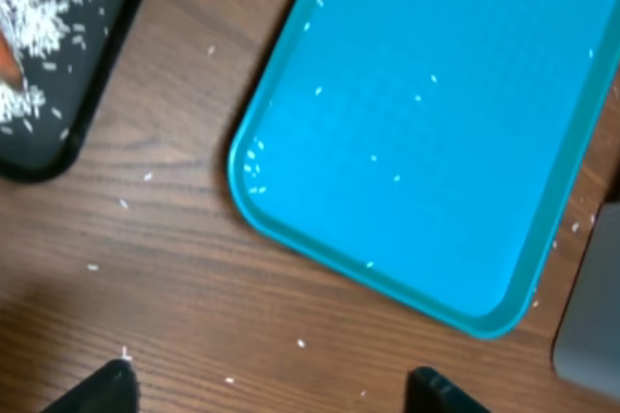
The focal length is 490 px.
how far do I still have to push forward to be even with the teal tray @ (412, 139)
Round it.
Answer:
30 centimetres.
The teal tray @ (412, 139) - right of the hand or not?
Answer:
Yes.
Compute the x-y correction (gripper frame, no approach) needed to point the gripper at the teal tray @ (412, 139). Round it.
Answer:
11 centimetres to the right, 4 centimetres down.
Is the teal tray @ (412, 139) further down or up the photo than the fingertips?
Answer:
Up.
